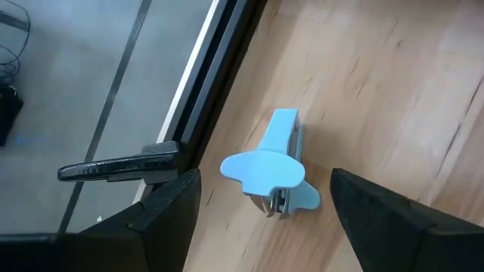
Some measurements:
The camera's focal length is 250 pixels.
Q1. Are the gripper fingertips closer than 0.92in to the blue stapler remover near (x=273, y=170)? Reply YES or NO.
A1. YES

